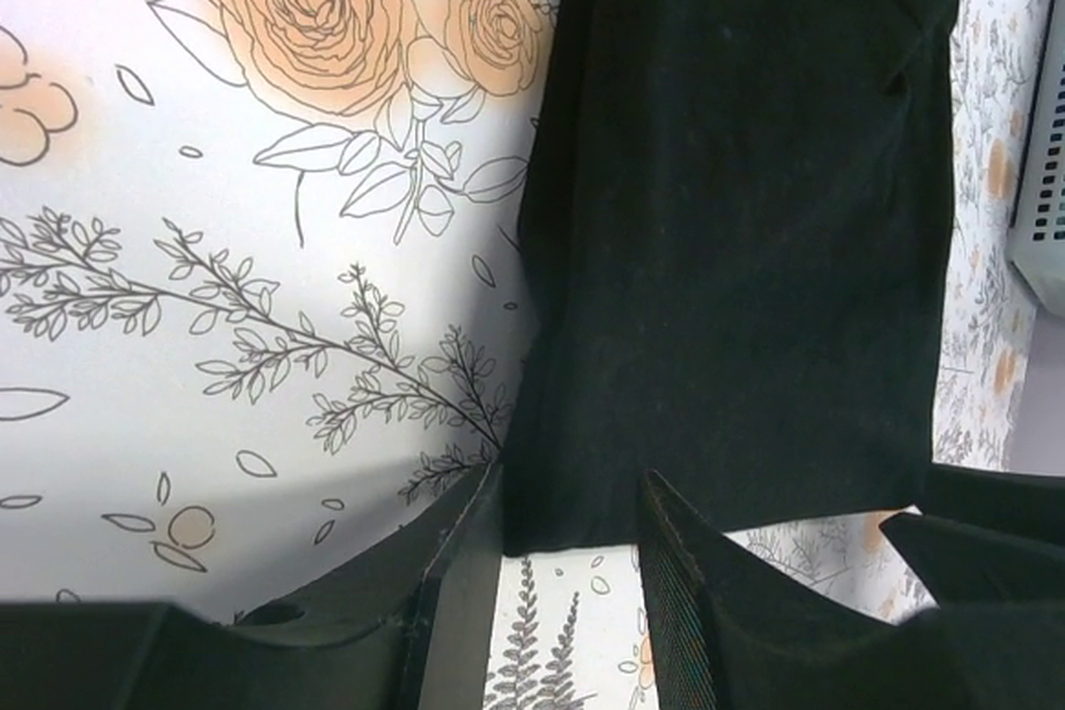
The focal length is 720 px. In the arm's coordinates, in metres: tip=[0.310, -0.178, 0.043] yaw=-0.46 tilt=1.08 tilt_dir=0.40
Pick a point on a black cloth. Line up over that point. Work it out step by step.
Black cloth: at (738, 205)
Where the gripper would land: (482, 465)
Gap right in the picture ≈ 0.091 m
Gap up in the picture ≈ 0.065 m
Picture right, in the arm's axes = (cos(yaw), sin(yaw)) = (cos(-0.46), sin(-0.46)) = (0.896, -0.444)
Picture up, in the arm's axes = (-sin(yaw), cos(yaw)) = (0.444, 0.896)
Move = gap right * picture right + gap up * picture up = 0.091 * (0.896, -0.444) + 0.065 * (0.444, 0.896) = (0.110, 0.018) m
Goal = tip + move = (0.310, -0.178) + (0.110, 0.018) = (0.420, -0.160) m
Distance to move = sqrt(0.110^2 + 0.018^2) = 0.111 m
Already lined up (within 0.02 m)? 0.111 >= 0.02, so no
